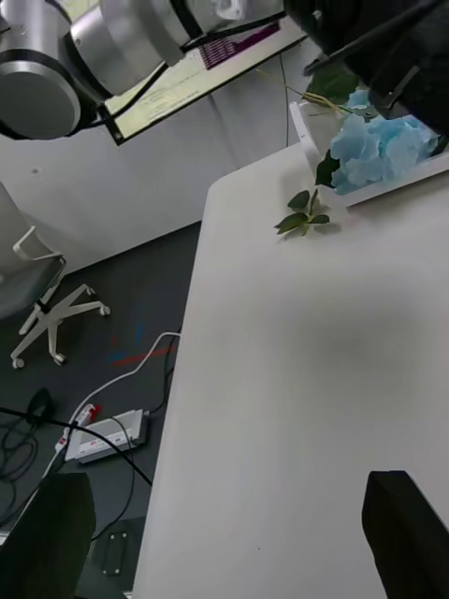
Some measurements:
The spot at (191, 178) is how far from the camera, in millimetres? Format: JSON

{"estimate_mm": 2459}

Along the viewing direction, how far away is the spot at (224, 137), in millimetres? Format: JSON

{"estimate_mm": 2218}

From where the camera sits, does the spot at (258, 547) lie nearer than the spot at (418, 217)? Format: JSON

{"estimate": true}

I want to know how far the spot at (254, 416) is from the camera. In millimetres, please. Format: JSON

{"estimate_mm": 373}

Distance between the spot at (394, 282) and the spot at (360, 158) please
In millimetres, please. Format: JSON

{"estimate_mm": 176}

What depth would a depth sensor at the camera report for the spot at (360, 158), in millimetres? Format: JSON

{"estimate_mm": 479}

